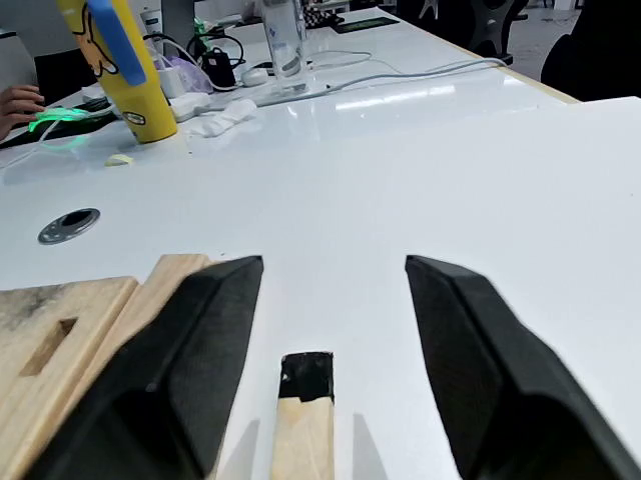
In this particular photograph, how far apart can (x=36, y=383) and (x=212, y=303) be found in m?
0.147

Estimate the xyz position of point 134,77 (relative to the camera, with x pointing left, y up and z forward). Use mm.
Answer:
(258, 242, 414)

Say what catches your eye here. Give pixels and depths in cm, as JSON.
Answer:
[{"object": "short crossbar", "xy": [303, 425], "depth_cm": 12.4}]

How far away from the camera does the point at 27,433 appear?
0.126 meters

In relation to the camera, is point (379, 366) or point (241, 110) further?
point (241, 110)

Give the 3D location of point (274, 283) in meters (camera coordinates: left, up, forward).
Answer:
(0.033, -0.020, 0.207)

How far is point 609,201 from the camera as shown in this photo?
21.9 cm

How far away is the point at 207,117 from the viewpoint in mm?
557

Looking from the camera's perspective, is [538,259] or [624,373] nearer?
[624,373]

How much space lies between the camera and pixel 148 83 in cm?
45.1

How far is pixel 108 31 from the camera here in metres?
0.366

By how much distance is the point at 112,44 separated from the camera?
1.234 feet

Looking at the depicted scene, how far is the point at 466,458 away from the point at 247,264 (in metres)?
0.071

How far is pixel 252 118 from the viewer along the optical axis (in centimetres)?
50.7

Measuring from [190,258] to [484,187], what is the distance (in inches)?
9.33

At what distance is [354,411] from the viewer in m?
0.138

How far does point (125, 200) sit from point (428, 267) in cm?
36.0
